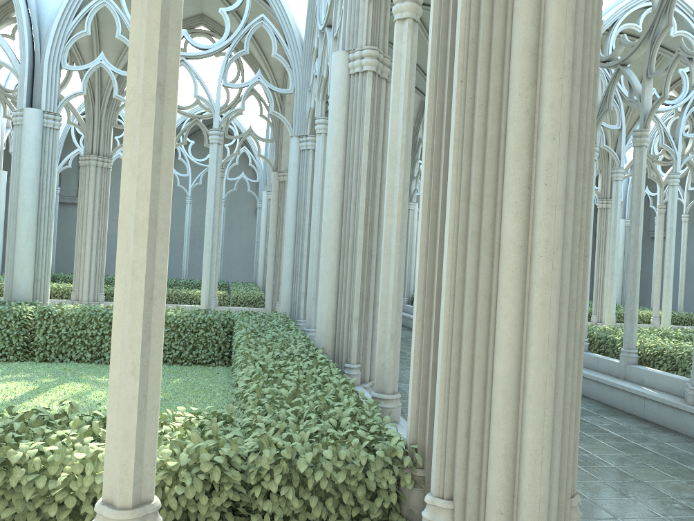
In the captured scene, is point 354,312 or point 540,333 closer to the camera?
point 540,333

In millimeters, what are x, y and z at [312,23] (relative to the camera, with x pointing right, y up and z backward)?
(-591, 4100, -10603)

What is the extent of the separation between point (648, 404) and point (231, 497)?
6910 millimetres

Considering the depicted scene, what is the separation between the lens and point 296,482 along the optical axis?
3043 millimetres

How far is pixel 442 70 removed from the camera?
3148mm

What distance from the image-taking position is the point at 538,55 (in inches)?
103

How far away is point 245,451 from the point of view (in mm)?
3025

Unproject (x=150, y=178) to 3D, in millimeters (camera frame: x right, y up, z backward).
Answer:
(-786, 329, -2450)

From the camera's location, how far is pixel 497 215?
2668 millimetres

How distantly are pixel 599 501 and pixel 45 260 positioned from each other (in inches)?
358

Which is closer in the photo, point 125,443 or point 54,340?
point 125,443

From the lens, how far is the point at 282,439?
3.33 m

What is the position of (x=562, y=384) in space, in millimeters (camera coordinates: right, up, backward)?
(934, -537, -2657)

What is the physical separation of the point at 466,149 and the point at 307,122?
8.33 m

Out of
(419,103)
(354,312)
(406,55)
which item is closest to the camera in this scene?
(406,55)

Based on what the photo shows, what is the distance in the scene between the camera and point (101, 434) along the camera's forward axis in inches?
119

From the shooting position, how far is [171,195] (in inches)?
99.9

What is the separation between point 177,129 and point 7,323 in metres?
16.4

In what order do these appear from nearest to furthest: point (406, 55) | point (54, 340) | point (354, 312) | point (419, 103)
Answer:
point (406, 55) → point (354, 312) → point (54, 340) → point (419, 103)

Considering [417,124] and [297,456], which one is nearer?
[297,456]

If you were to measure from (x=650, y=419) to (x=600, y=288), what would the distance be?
9854mm

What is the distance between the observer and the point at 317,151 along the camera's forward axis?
9.49 meters

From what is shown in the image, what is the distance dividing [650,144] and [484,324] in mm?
21964
